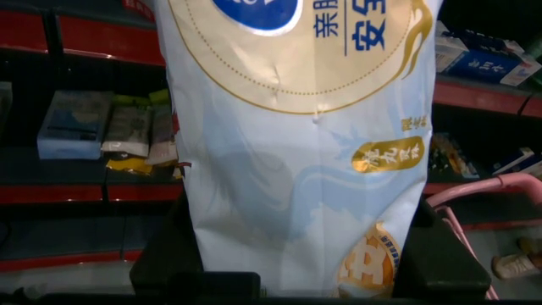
Which is nearer in depth, the point at 96,72 or the point at 514,79?
(a) the point at 514,79
(b) the point at 96,72
Answer:
a
Find the depth of the point at 462,167.
(a) 0.56 metres
(b) 3.50 metres
(c) 1.90 metres
(d) 1.03 metres
Answer:
d
Need depth of the point at 517,52 from the camera.
(a) 0.38 metres
(b) 1.28 metres
(c) 0.57 metres
(d) 0.86 metres
Answer:
c
